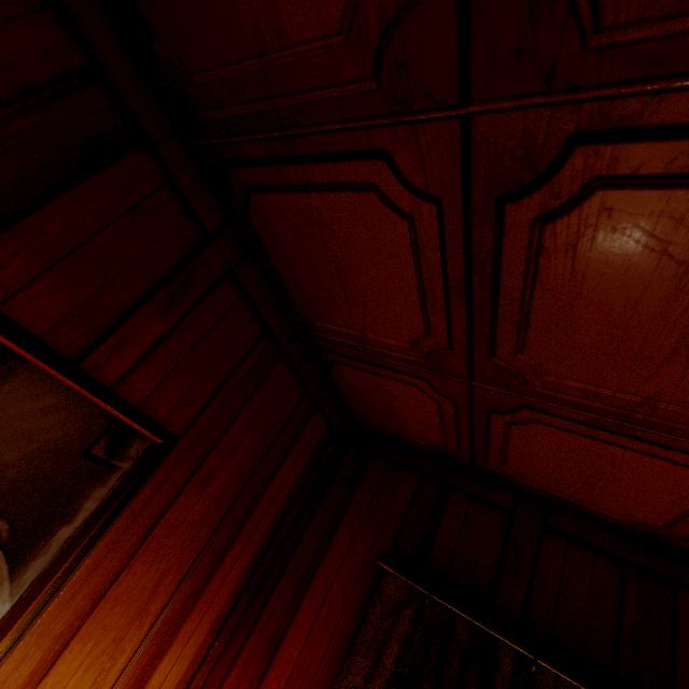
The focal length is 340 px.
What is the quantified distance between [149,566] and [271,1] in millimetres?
1563

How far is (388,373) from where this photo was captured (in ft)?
4.70

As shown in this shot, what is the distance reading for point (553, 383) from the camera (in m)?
0.99

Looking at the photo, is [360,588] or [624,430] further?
[360,588]

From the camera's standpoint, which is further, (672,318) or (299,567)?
(299,567)

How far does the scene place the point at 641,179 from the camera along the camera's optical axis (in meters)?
0.54

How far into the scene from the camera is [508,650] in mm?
1276

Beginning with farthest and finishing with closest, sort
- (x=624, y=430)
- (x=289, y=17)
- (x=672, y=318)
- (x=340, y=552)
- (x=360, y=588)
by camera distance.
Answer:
1. (x=340, y=552)
2. (x=360, y=588)
3. (x=624, y=430)
4. (x=672, y=318)
5. (x=289, y=17)

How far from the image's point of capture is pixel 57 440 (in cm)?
85

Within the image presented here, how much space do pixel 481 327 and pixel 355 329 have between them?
0.48 metres

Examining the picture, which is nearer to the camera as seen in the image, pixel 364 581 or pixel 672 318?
pixel 672 318

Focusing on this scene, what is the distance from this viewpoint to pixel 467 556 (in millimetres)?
1578

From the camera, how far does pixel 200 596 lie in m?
1.41

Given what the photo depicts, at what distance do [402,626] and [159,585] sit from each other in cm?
95

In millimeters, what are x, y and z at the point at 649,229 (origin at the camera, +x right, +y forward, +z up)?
(520, 587, 195)

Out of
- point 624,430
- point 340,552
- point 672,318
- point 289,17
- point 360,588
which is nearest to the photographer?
point 289,17

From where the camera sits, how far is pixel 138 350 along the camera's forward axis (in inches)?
38.5

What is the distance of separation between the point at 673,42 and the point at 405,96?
0.36 metres

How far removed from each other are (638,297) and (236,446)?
1341 mm

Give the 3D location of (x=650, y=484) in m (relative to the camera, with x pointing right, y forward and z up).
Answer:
(1.01, 1.13, -0.46)

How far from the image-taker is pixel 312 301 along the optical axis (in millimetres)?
1297

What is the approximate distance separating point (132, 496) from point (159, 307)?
0.59 meters

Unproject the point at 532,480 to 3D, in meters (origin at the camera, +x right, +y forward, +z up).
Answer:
(0.84, 1.54, -0.61)
